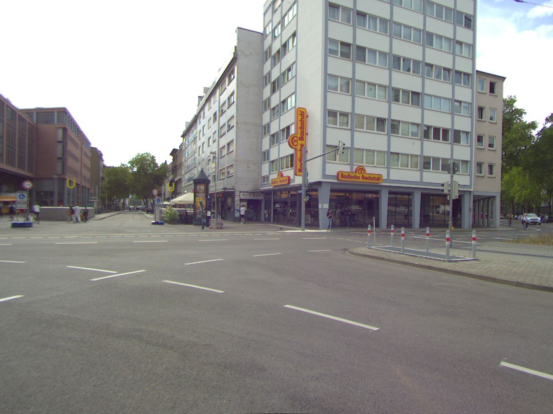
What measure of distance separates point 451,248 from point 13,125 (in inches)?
2700

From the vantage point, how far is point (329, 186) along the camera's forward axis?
31.2 meters

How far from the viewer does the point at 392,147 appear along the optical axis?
99.5 ft

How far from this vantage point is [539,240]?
17288 mm

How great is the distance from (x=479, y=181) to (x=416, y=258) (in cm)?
2961

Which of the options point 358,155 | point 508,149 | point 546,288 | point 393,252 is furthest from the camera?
point 508,149

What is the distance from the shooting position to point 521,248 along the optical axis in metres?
15.4

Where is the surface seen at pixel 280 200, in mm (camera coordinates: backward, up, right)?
(-42195, 721, 483)

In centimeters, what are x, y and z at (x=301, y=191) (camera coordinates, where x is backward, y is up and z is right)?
(-2635, 114, 196)

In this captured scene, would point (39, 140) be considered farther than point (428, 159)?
Yes

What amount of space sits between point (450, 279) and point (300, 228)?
18.3 meters

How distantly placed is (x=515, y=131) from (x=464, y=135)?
41719mm

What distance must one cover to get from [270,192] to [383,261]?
27429 millimetres

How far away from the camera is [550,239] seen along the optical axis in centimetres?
1731

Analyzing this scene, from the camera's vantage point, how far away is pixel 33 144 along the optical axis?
2694 inches

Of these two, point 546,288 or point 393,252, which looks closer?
point 546,288

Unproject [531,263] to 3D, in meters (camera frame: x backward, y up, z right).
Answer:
(-10.59, -1.72, 8.07)

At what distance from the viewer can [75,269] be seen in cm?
786

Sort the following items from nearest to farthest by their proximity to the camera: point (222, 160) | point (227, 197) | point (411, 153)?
point (411, 153) → point (227, 197) → point (222, 160)

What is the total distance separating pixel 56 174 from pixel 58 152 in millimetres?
4219

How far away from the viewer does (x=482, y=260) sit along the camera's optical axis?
10.9 m

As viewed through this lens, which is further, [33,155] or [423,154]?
[33,155]

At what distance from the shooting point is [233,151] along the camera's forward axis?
39.8 meters
